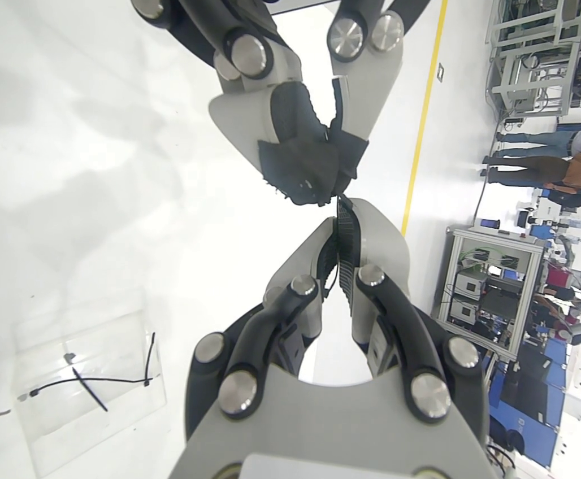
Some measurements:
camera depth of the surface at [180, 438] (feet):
1.3
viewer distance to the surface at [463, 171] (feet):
9.2
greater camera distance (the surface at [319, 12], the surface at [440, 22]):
surface at [440, 22]
